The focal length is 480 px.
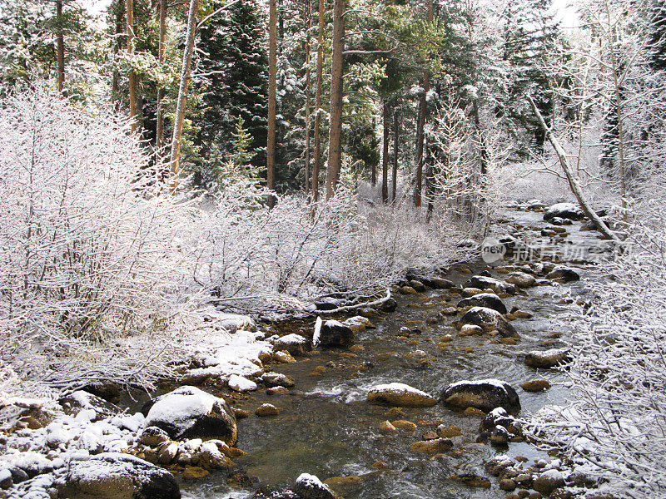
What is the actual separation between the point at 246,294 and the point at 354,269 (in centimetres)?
329

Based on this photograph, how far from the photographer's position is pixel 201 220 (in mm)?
8773

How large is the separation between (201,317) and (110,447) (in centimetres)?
223

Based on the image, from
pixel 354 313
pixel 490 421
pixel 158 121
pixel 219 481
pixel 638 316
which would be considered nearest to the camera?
pixel 638 316

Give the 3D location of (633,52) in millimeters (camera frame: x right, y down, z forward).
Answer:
(7392, -4836, 11734)

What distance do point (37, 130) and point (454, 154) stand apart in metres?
18.0

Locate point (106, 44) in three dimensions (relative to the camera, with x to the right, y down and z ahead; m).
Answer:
(-7.88, -7.13, 16.59)

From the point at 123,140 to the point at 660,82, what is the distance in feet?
51.2

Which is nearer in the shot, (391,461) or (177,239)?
(391,461)

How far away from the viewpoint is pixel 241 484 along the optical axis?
4.43 metres

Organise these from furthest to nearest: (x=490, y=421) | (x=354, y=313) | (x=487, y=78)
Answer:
(x=487, y=78) → (x=354, y=313) → (x=490, y=421)

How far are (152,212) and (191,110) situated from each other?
1636 centimetres

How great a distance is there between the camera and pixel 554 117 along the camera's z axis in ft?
48.5

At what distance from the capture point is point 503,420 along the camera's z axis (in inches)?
224

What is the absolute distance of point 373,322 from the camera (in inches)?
434

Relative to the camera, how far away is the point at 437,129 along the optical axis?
23375 millimetres

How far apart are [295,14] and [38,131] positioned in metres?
27.4

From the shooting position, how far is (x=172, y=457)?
4691mm

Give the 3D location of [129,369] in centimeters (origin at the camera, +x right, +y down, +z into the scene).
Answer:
(-232, 137, 544)

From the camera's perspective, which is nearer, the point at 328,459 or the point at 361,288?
the point at 328,459

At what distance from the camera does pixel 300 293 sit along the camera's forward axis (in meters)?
11.3

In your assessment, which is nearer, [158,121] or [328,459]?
[328,459]

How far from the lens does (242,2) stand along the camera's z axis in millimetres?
25188
